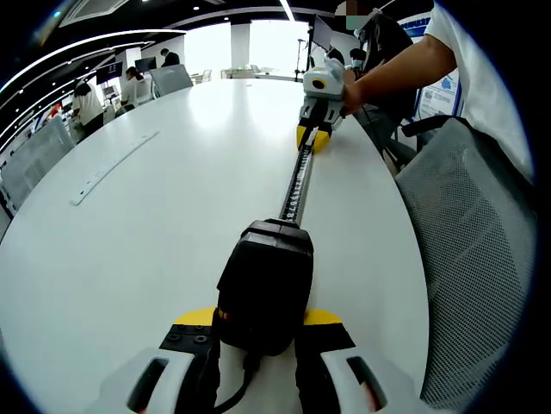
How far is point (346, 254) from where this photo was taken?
0.182 m

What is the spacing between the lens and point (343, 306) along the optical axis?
0.144m

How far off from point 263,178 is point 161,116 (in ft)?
1.784

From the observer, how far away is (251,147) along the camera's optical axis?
1.068 ft

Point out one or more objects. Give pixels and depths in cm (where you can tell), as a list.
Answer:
- case (265, 282): 7.9 cm
- mesh chair (465, 258)

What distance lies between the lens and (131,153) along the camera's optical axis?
32.4 centimetres

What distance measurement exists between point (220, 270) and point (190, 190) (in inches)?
5.13

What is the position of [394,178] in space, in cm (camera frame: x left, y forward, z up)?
(-27.5, 31.0, 8.7)

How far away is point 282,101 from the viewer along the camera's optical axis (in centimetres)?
63.5

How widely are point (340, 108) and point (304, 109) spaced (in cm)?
7.4

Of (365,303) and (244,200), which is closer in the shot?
(365,303)

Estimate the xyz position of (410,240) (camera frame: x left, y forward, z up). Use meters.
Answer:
(-0.204, 0.197, -0.030)

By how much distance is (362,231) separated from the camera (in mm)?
204

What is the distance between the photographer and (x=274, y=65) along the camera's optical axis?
11.793 ft

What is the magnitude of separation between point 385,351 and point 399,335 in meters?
0.024

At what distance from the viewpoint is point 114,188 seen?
0.239 m

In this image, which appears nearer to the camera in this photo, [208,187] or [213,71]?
[208,187]

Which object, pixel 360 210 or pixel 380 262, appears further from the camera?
pixel 360 210
